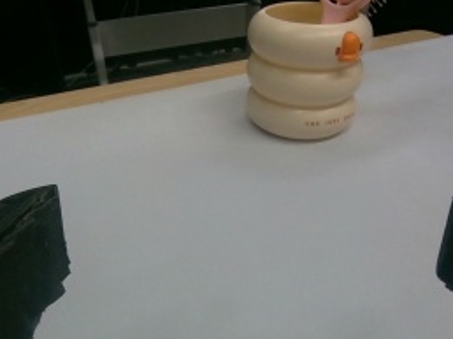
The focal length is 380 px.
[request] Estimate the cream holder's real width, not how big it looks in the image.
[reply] about 0.098 m
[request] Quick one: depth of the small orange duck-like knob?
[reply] about 0.289 m
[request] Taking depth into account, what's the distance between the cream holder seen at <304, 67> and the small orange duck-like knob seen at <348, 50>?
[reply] about 0.035 m
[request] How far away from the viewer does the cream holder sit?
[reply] about 0.302 m
